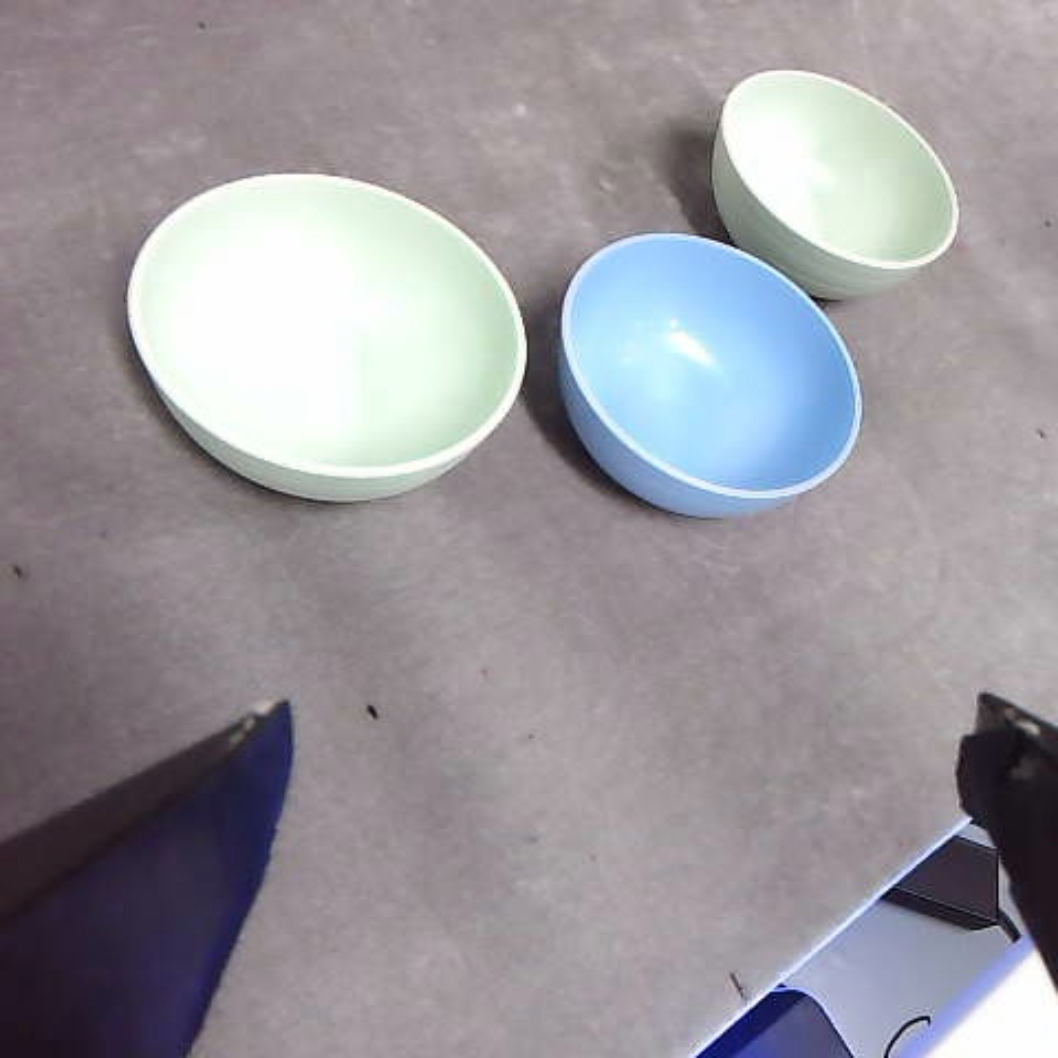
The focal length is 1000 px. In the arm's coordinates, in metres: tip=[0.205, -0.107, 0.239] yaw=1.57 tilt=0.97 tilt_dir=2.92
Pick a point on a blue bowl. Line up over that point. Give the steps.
Blue bowl: at (713, 369)
Spot straight below the gripper: (408, 1022)
Gap right in the image ≈ 0.106 m
Gap up in the image ≈ 0.279 m
Image right, in the arm's axes = (cos(yaw), sin(yaw)) = (cos(1.57), sin(1.57)) = (0.001, 1.000)
Image up, in the arm's axes = (-sin(yaw), cos(yaw)) = (-1.000, 0.001)
Move = gap right × image right + gap up × image up = 0.106 × (0.001, 1.000) + 0.279 × (-1.000, 0.001) = (-0.279, 0.106) m
Goal = tip + move = (0.205, -0.107) + (-0.279, 0.106) = (-0.074, -0.001) m
Distance to move = √((-0.279)² + 0.106²) = 0.298 m
Lined up before moving (within 0.02 m)? 0.298 ≥ 0.02, so no
